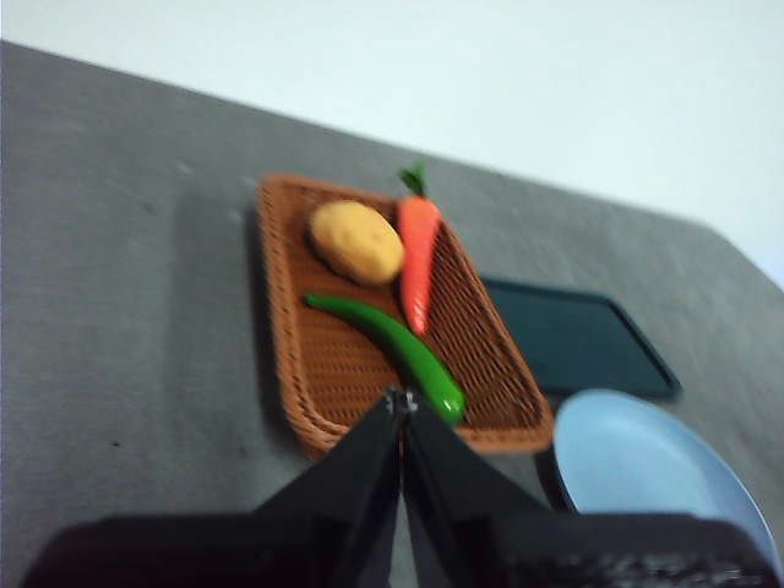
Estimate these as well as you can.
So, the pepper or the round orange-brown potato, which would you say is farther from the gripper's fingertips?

the round orange-brown potato

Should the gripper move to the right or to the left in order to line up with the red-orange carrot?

right

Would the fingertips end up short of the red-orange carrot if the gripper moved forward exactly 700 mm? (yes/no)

no

